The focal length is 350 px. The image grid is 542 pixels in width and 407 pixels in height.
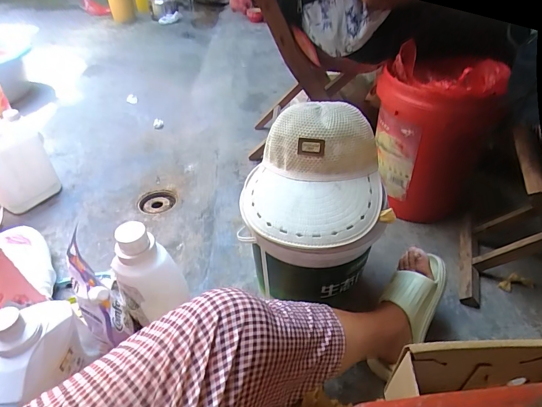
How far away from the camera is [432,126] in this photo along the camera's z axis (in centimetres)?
76.8

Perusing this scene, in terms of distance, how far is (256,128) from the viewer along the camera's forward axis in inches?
53.48

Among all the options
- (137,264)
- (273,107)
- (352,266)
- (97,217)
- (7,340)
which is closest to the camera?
(7,340)

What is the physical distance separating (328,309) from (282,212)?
163 millimetres

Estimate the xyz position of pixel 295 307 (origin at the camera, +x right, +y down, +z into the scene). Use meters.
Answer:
(0.033, 0.141, 0.475)

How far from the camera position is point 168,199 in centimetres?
115.0

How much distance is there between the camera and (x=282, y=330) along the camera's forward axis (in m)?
0.40

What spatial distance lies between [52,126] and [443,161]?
1.50 m

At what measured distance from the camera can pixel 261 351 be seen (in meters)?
0.37

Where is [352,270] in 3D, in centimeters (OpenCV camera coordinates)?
(14.8, 12.2, 63.3)

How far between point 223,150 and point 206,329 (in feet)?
3.16

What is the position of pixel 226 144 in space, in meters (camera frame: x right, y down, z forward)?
(-0.170, -0.225, 1.338)

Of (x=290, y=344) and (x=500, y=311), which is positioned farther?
(x=500, y=311)

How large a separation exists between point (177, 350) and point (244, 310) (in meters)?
0.08

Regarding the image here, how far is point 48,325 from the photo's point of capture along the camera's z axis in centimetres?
46.3

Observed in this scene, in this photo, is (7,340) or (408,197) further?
(408,197)

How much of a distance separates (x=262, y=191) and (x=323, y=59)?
0.57m

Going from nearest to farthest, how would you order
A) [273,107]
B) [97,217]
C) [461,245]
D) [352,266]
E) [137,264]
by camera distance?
[137,264], [352,266], [461,245], [97,217], [273,107]

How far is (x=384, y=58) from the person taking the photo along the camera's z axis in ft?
3.05

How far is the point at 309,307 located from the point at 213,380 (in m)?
0.20

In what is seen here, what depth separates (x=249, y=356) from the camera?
0.36 meters

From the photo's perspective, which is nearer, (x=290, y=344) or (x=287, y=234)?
(x=290, y=344)

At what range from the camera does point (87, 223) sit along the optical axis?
1040 millimetres
